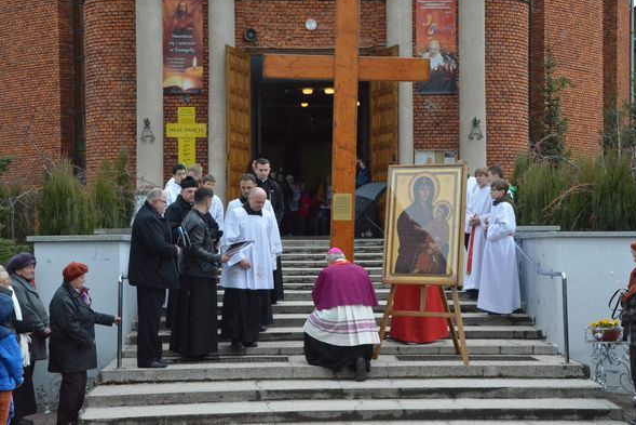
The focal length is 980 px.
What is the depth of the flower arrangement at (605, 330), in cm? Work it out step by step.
Edge pixels: (589, 330), (621, 330)
Actual size ≈ 35.4 cm
Apparent size = 621 − 589 = 32 px
Distance = focal length × actual size ÷ apparent size = 980 × 35.4 ÷ 32 = 1084.1 cm
